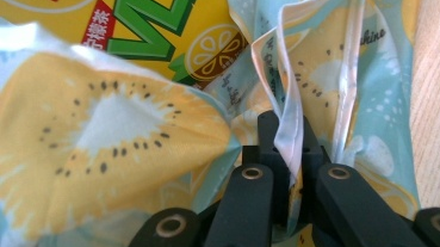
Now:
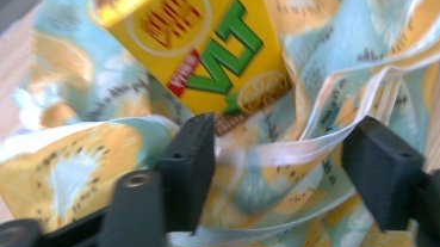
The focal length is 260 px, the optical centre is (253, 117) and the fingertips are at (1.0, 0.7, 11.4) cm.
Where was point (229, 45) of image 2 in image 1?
out of view
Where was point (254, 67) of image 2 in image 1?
[197, 20]
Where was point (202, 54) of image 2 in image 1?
[115, 7]
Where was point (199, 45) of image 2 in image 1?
out of view
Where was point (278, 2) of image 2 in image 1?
out of view
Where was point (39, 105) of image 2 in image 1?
out of view
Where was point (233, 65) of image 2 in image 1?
[165, 19]
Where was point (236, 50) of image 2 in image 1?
out of view
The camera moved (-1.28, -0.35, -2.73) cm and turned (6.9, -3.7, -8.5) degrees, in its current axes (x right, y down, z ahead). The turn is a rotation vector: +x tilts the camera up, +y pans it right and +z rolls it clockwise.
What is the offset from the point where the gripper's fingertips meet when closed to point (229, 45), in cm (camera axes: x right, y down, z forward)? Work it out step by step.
Match in image 1: out of view, so can't triangulate
Depth ≈ 13.2 cm
Right of the camera = (x − centre x) × depth ÷ focal length = (229 − 253) × 13.2 ÷ 260 = -1.2 cm
Down from the camera = (y − centre y) × depth ÷ focal length = (45 − 117) × 13.2 ÷ 260 = -3.7 cm
From the fingertips = (right, down, depth) − fingertips = (-1.2, -3.7, 13.2) − (1.0, 0.7, 11.4) = (-2.2, -4.4, 1.8) cm
Is that point where the fingertips would close? no
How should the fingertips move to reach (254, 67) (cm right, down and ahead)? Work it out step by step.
Match in image 1: (197, 20)
Lens distortion: small
With the camera's turn undone = (197, 20) rotated by (-6.9, 3.7, 8.5) degrees = (228, 49)
Shift in x = 228 − 254 = -26 px
Pixels from centre = 228 − 253 = -25 px
Depth = (focal length × move right − pixels from centre × move ahead) ÷ shift = (260 × (-1.28) − (-25) × (-2.73)) ÷ (-26) = (-332.8 − 68.25) ÷ (-26) = -401.05 ÷ (-26) = 15.4 cm
Right of the camera = (x − centre x) × depth ÷ focal length = (254 − 253) × 15.4 ÷ 260 = 0.1 cm
Down from the camera = (y − centre y) × depth ÷ focal length = (67 − 117) × 15.4 ÷ 260 = -3.0 cm
From the fingertips = (right, down, depth) − fingertips = (0.1, -3.0, 15.4) − (1.0, 0.7, 11.4) = (-0.9, -3.7, 4.0) cm
Is that point where the fingertips would close? no
